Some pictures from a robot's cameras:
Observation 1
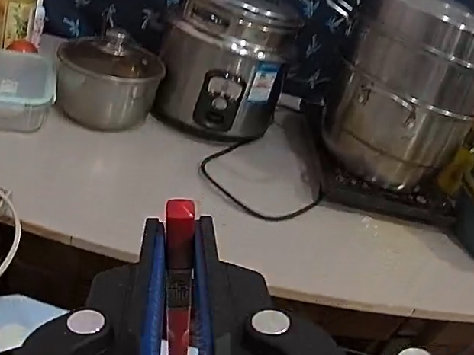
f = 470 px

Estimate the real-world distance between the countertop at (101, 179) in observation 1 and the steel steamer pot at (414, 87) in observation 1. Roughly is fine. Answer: 49 centimetres.
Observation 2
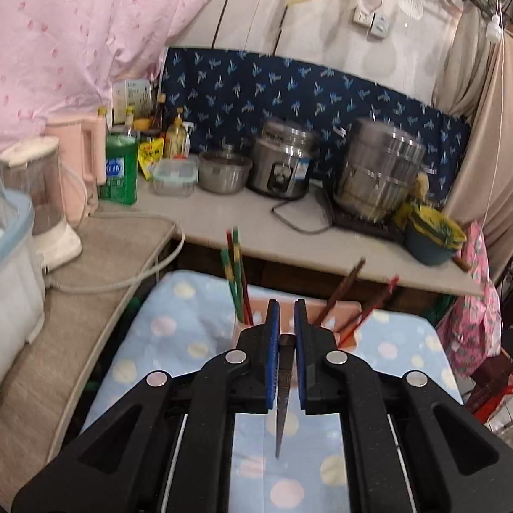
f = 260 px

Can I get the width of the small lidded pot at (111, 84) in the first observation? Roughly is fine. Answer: 17 centimetres.
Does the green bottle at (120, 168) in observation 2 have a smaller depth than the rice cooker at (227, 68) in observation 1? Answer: Yes.
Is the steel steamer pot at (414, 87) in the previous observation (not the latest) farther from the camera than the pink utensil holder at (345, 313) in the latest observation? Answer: Yes.
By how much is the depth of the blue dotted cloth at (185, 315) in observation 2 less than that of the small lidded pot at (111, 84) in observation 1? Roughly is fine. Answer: 29 centimetres.
